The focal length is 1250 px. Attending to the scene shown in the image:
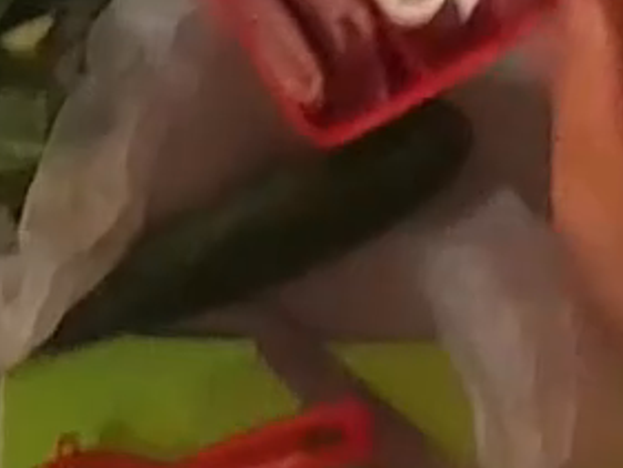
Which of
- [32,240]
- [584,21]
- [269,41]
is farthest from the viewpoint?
[32,240]

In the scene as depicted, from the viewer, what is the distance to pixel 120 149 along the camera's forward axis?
1.616 ft

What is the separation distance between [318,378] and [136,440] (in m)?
0.091

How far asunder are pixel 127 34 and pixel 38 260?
0.337 feet

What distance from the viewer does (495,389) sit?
1.689ft

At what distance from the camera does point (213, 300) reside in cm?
53.3

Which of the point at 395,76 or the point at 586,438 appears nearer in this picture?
the point at 395,76

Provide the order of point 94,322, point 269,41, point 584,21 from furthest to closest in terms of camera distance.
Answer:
point 94,322 → point 269,41 → point 584,21

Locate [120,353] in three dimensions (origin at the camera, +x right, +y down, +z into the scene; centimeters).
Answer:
(-8.7, 5.4, 56.0)

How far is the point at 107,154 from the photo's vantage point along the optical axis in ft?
1.615

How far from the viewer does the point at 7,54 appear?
52.7cm

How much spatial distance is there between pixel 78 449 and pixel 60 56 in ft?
0.571

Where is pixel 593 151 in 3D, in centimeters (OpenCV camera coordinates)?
(7.3, -2.1, 33.6)

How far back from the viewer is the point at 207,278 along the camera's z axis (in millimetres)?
528

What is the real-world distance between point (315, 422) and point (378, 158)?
4.70 inches

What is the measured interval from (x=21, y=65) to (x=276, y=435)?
0.197 m

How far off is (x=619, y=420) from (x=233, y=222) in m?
0.172

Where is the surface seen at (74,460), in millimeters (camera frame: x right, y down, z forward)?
(-105, 100, 543)

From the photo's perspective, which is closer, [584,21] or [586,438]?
[584,21]

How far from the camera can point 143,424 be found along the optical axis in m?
0.569

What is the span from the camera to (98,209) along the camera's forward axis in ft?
1.580

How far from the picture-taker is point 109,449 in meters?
0.551
